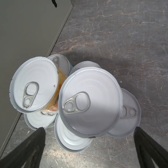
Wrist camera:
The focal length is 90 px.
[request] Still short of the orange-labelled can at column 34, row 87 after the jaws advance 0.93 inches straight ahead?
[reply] Yes.
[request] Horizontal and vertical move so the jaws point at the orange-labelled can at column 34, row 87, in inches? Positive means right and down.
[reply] [-2.9, -0.9]
